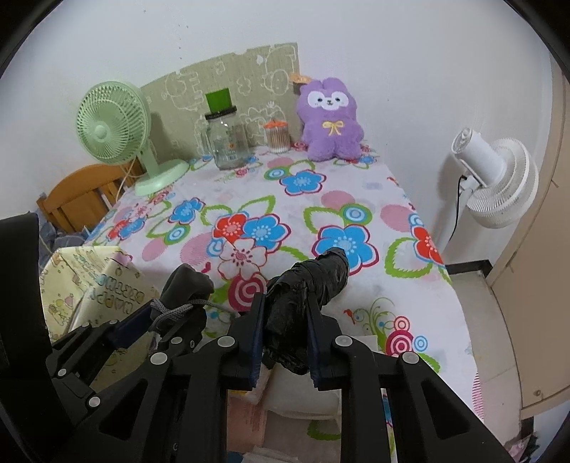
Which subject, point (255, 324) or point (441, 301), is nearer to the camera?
point (255, 324)

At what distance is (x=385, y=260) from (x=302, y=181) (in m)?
0.216

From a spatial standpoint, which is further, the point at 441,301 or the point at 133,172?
the point at 133,172

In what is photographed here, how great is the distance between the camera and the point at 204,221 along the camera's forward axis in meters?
0.339

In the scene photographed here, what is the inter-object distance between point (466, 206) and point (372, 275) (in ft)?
1.689

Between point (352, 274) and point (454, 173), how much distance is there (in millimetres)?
660

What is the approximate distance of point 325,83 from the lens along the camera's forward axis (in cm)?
41.2

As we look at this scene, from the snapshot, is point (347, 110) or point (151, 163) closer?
point (347, 110)

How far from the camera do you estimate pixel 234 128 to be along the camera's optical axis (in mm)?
417

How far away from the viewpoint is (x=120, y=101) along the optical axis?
10.90 inches

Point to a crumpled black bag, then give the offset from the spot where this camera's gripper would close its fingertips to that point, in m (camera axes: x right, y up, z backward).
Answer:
(306, 295), offset (0.012, 0.007, 0.009)

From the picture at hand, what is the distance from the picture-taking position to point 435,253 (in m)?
0.231

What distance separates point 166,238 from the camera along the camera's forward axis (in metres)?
0.327

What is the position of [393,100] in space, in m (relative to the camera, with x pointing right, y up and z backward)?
(0.293, 0.381, -0.439)

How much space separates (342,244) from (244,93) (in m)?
0.471

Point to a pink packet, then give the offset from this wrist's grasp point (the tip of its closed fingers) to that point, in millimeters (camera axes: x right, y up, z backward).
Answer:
[246,417], offset (-30, -102, -4)

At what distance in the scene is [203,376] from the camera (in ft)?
0.191

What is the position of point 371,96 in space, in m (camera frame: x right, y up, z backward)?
(0.229, 0.384, -0.442)

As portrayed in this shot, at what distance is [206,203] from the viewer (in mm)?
384

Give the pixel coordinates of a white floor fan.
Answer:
(495, 178)
